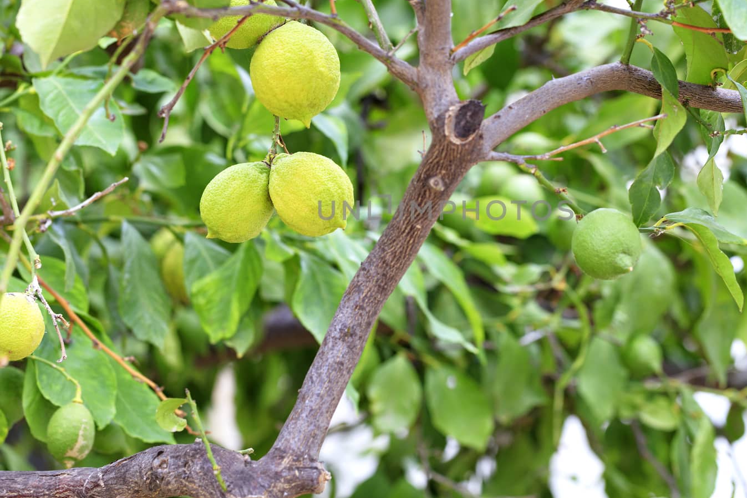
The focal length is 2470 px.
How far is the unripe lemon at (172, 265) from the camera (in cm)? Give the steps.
Endpoints: (161, 228), (186, 303)
Actual span ≈ 7.3 cm
Span in pixels = √((186 − 161)² + (303 − 228)²) = 79 px
Depth = focal length × actual span ÷ span in pixels = 2470 × 7.3 ÷ 79 = 228.2 cm
